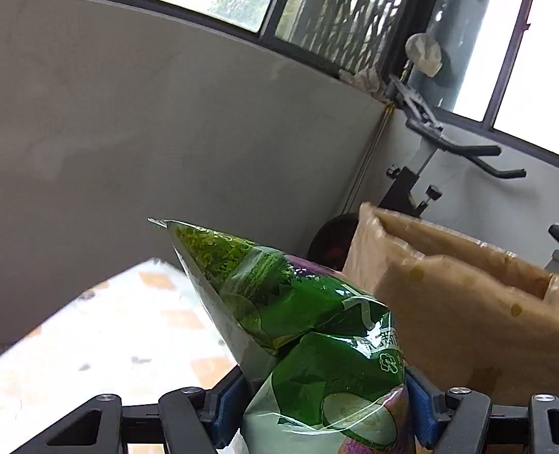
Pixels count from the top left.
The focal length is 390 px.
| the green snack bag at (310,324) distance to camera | 11 cm. |
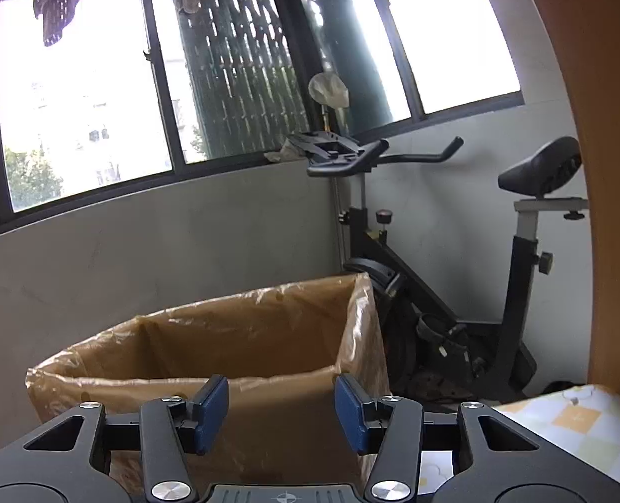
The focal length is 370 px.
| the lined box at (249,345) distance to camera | 41 cm. |
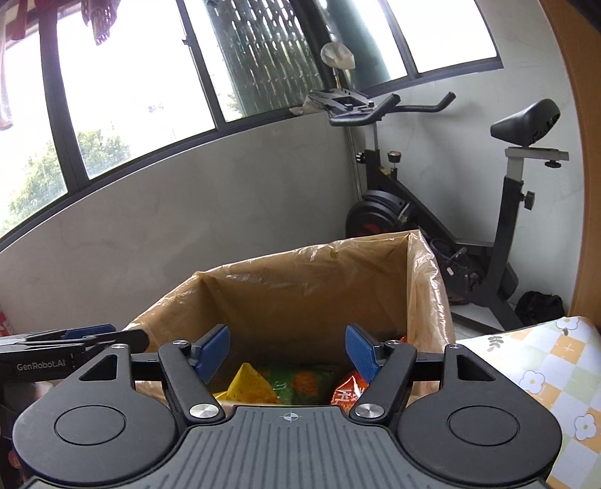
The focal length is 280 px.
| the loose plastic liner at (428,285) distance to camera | 18 cm. |
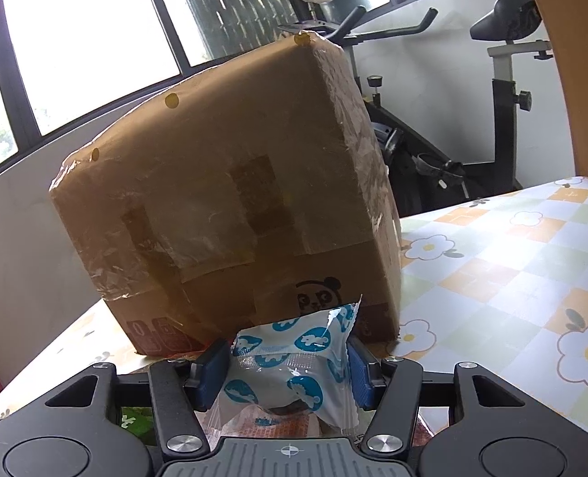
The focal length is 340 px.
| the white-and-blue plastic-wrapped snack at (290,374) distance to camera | 11 cm. |
